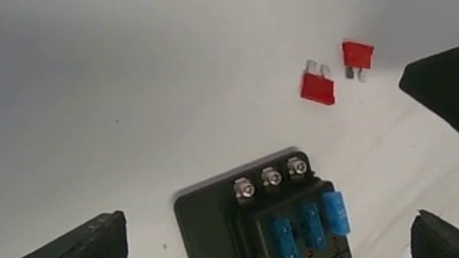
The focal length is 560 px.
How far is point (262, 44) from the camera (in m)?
0.255
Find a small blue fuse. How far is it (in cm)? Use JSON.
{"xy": [335, 214], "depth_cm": 23.9}
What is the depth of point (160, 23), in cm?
22.5
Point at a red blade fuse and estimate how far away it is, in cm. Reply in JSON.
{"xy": [358, 54], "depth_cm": 28.7}
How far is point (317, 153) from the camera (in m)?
0.271
